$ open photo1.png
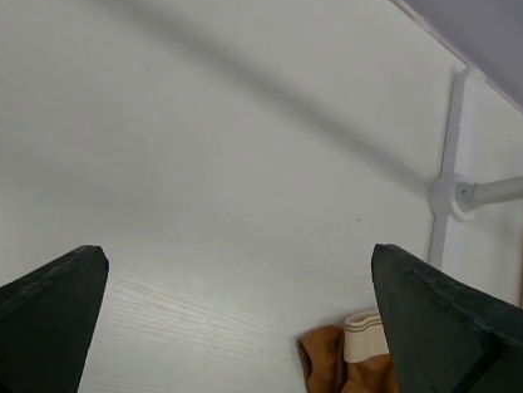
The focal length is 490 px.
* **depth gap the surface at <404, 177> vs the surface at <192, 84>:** 5.8 inches.
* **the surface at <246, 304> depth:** 15.8 inches.
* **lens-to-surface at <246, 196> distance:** 16.5 inches.
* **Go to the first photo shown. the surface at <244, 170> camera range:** 16.6 inches.
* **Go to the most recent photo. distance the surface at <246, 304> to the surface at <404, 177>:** 10.0 inches.
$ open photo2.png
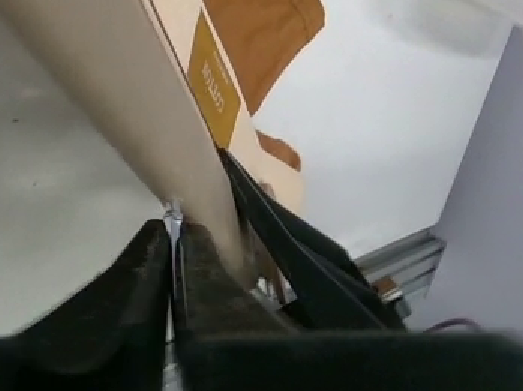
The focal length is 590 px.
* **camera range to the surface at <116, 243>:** 13.1 inches.
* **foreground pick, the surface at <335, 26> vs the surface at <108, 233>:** The surface at <108, 233>.
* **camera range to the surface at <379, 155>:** 21.9 inches.
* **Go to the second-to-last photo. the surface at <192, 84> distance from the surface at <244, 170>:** 3.3 inches.
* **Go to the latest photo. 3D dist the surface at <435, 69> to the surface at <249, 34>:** 11.3 inches.
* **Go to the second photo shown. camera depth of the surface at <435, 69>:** 22.3 inches.
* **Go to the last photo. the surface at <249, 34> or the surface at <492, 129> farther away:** The surface at <492, 129>.
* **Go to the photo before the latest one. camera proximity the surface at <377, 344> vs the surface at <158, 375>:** The surface at <158, 375>.
